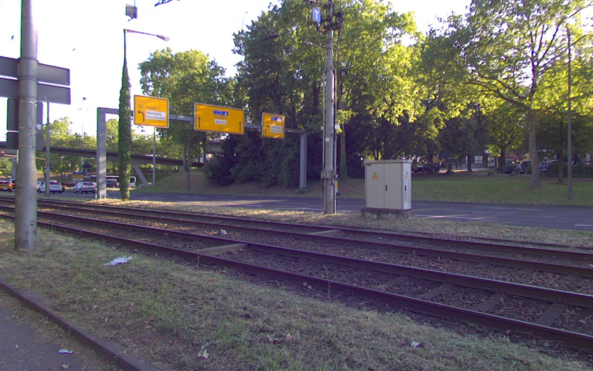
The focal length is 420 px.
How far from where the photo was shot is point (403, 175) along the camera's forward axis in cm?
1230

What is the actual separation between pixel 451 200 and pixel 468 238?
751 inches

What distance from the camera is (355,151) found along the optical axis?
4264 cm

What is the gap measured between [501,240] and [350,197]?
79.9ft

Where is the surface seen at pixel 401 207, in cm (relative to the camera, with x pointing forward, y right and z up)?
(1237, 311, -63)

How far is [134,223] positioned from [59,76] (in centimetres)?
706

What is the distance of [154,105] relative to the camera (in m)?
29.2

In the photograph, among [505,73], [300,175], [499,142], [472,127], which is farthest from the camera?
[499,142]

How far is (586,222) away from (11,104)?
1656 centimetres

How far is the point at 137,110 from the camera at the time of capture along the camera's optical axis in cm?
2835

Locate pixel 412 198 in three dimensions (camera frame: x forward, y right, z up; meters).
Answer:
(12.78, 3.55, -0.39)

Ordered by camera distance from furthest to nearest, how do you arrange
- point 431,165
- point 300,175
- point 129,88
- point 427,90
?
point 431,165 > point 300,175 > point 427,90 > point 129,88

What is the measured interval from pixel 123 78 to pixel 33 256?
64.5 feet

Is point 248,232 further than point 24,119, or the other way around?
point 248,232

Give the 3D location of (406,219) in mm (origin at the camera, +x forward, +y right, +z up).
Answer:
(12189, 3188, -953)

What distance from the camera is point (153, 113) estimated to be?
1149 inches

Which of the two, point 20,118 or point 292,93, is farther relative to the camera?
point 292,93

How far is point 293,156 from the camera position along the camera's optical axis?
42.6 m

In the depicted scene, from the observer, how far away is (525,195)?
2703 centimetres

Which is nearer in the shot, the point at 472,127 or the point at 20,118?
the point at 20,118

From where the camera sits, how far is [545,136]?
35.6 meters

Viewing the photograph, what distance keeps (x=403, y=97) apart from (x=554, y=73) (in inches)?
547

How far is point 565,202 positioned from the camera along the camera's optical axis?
2390cm
